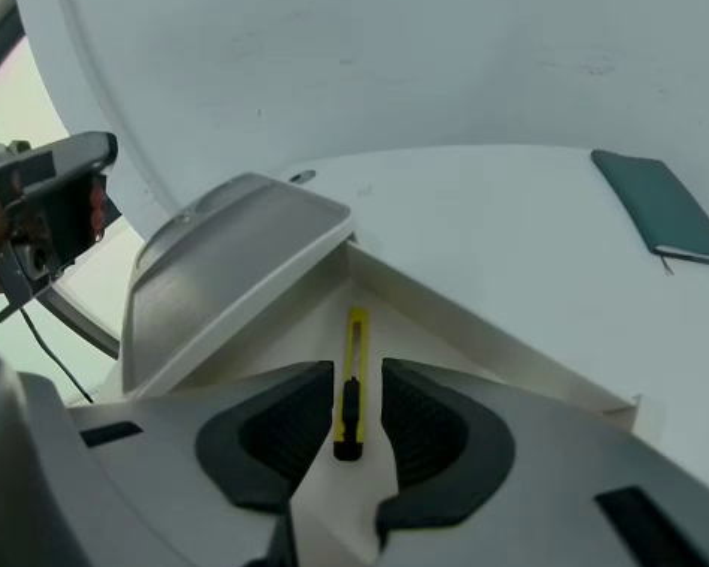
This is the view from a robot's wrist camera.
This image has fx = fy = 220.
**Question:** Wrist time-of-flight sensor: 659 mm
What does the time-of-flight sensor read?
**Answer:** 659 mm

**Question:** Guess how far the spot at (458, 75) is from the lens.
**Answer:** About 46.2 cm.

**Question:** Tell me the depth offset from the yellow utility knife at (353, 346) to the spot at (217, 59).
**Answer:** Roughly 12.8 cm.

**Question:** I need the depth offset of the spot at (208, 150) relative to the spot at (439, 228), please.
**Answer:** 18.8 cm.

**Question:** closer one? the spot at (241, 267) / the spot at (362, 72)
**Answer:** The spot at (241, 267), by the look of it.

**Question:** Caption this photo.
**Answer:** A robot gripper reaches for a yellow utility knife in a white box.

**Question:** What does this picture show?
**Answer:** A gripper's two jaws are positioned around a yellow utility knife in an open white container on a white surface, with a dark green notebook off to the right.

